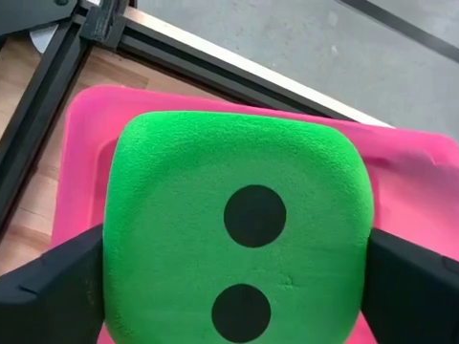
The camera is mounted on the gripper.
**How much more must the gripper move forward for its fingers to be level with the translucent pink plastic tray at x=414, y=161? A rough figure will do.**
13 centimetres.

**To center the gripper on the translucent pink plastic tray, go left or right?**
Right.

